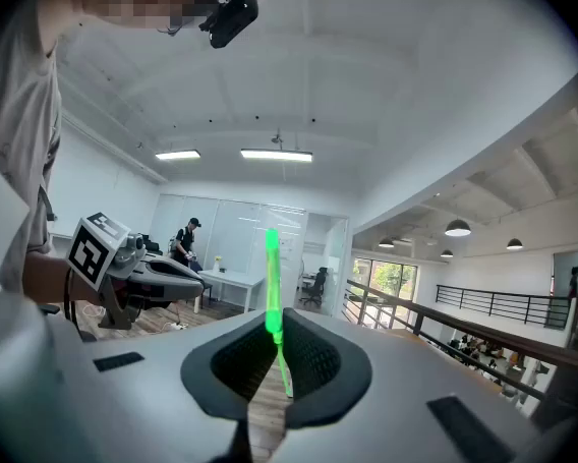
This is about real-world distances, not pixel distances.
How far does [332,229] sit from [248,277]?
2.374m

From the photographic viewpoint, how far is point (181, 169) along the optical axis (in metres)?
3.839

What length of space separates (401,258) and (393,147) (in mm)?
5296

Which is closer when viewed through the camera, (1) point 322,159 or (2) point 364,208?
(2) point 364,208

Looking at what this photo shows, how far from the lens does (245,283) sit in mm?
2251

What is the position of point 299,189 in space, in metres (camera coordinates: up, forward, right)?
(0.964, 3.467, 0.248)

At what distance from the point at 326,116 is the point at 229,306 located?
408.2cm

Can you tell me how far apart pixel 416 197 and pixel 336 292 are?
7.612 ft

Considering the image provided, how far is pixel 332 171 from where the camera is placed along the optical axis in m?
3.474

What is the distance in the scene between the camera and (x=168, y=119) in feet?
8.203

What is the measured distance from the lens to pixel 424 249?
4.417 m

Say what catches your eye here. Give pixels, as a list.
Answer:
- star stick (274, 280)

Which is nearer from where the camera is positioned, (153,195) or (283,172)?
(283,172)

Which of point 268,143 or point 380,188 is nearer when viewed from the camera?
point 380,188

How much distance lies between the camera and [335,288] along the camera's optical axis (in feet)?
10.168

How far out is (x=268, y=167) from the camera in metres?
3.614

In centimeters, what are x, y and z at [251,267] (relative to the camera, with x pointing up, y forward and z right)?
(-77.3, 320.8, -80.5)

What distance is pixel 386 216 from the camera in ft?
7.077
